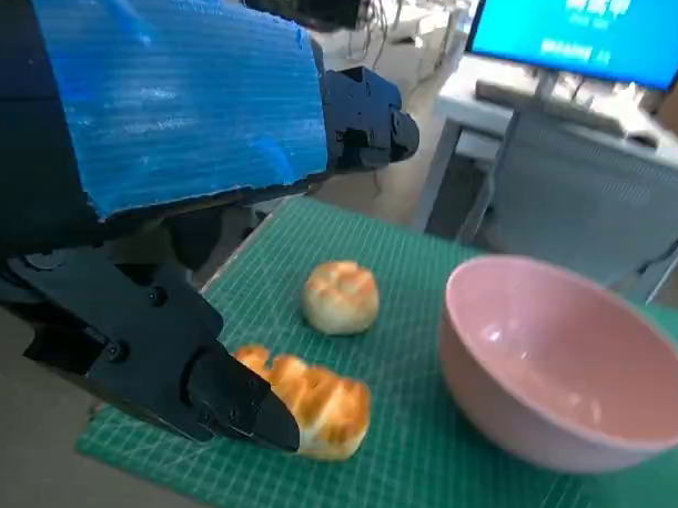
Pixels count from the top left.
What depth does the camera see the loaf @ 307,400 at?
Roughly 28.4 cm.
I'd like to know which is nearer the camera: the spot at pixel 573,252 or the spot at pixel 655,194.
Should be the spot at pixel 655,194.
So how far is the loaf @ 307,400 from the spot at pixel 573,252?
Close to 105.9 cm.
Compute the norm of the vector from the spot at pixel 401,173 to the spot at pixel 536,251.
I get 139.7 cm.
